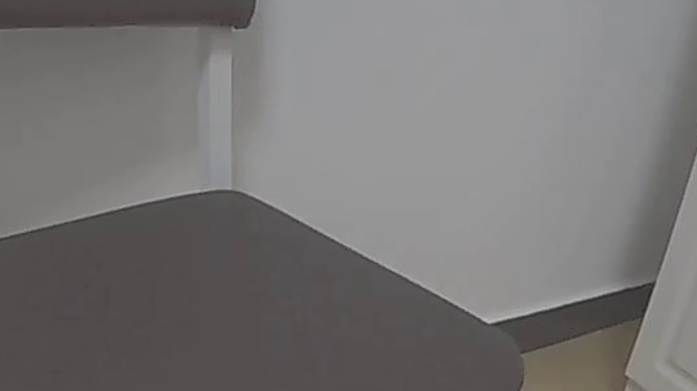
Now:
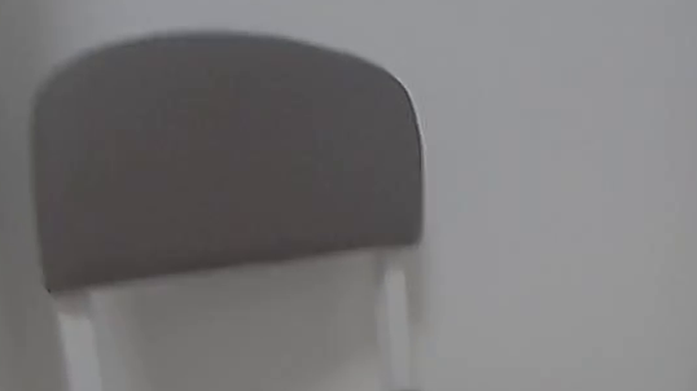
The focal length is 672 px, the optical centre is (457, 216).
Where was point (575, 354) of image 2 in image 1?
[425, 176]
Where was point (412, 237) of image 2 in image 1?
[244, 17]
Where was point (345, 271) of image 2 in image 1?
[164, 49]
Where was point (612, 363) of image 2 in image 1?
[463, 191]
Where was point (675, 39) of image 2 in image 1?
out of view
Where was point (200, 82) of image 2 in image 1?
out of view
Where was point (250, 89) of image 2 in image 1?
out of view
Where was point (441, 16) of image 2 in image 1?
out of view
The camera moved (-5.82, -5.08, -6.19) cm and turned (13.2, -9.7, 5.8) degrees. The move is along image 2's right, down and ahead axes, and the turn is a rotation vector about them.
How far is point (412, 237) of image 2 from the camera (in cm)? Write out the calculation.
Same point in image 1: (244, 17)
Lens distortion: too large to triangulate
Depth by eye ≈ 71.5 cm
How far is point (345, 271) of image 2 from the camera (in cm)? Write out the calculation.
Same point in image 1: (164, 49)
Lens distortion: too large to triangulate
Depth by eye ≈ 79.7 cm
